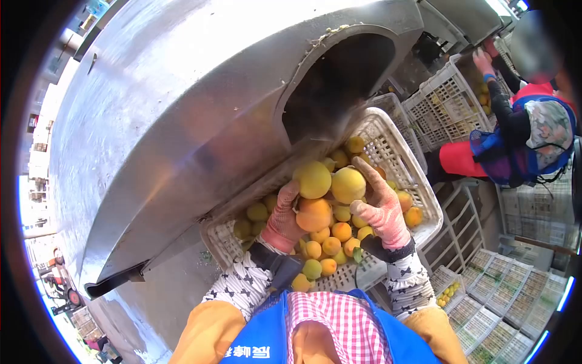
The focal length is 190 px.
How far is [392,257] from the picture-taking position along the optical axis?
0.295 metres

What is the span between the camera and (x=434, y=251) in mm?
1358

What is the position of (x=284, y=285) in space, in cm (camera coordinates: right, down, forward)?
(-3.5, 17.8, 29.4)

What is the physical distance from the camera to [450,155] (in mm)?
646

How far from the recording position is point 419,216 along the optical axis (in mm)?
450

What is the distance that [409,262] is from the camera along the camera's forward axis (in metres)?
0.281

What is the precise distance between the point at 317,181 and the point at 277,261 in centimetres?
15.5

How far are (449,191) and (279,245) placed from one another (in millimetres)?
1680

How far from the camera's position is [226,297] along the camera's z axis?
0.882 feet

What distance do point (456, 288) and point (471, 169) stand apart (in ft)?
4.093

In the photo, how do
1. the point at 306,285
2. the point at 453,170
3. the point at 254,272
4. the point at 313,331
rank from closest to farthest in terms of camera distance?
the point at 313,331
the point at 254,272
the point at 306,285
the point at 453,170

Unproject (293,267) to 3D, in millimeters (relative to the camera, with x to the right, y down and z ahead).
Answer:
(-17, 139, 294)

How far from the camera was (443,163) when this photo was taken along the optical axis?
26.79 inches

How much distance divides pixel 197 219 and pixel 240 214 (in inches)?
9.52

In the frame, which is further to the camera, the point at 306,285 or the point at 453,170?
the point at 453,170

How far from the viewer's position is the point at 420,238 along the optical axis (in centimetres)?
40.1

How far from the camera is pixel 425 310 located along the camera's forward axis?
206 millimetres

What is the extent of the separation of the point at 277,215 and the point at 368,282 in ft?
0.940

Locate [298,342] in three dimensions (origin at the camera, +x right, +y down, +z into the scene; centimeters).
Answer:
(-0.7, 18.0, 15.6)

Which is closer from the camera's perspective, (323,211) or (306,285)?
(323,211)

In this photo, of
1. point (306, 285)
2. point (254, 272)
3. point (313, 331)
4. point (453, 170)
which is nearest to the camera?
point (313, 331)

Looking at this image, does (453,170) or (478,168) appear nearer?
(478,168)

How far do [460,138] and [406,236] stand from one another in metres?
0.692
